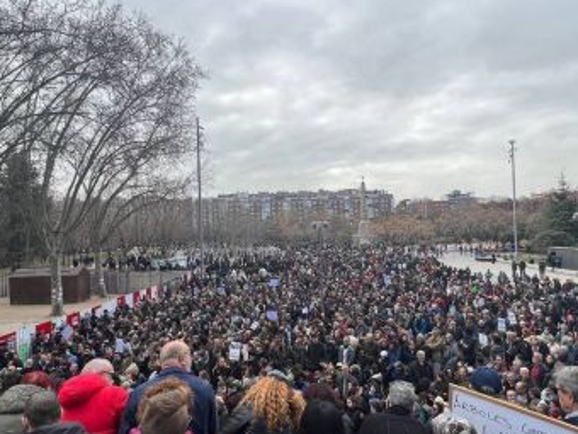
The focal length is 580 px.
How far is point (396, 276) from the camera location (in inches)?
1154

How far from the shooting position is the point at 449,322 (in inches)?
629

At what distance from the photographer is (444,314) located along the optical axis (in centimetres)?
1859

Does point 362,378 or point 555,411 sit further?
point 362,378

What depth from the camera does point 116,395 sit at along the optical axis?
3.79 m

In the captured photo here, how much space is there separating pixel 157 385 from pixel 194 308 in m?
18.7

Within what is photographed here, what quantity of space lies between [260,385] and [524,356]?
1052 cm

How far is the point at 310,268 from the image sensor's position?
35.8m

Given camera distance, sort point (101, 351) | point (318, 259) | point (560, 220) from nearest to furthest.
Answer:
point (101, 351) < point (318, 259) < point (560, 220)

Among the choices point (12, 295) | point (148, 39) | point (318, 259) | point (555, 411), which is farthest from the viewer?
point (318, 259)

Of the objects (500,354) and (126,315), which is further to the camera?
(126,315)

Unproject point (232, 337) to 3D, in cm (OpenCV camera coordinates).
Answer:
(-145, 307, 1477)

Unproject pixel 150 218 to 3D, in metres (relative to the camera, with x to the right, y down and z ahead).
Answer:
(-17.02, 0.24, 71.50)

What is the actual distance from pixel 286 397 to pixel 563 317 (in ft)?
53.7

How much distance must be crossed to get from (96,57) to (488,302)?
1440 centimetres

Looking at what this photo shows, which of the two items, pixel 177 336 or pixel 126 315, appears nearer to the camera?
pixel 177 336

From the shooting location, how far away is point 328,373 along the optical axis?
10.4 m

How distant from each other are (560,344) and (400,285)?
44.5ft

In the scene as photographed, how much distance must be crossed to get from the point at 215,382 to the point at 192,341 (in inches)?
152

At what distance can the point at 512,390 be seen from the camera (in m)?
8.78

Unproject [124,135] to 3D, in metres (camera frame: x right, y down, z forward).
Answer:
(-7.64, -3.78, 27.20)

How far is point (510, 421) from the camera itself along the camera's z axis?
293 centimetres

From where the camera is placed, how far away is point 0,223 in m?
41.0
